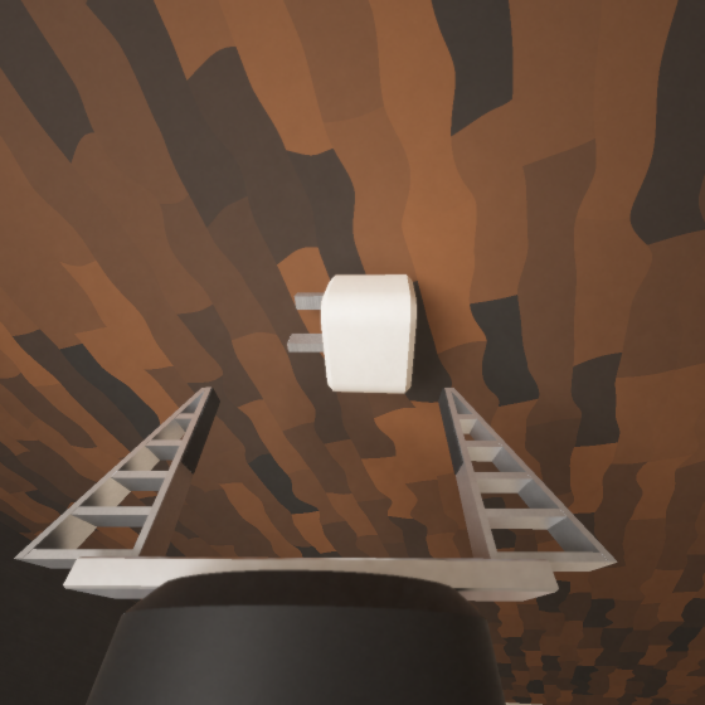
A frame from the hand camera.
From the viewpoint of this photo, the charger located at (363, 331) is 4.3 inches away.
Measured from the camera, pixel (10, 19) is 3.9 inches away.
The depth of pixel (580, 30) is 3.5 inches.
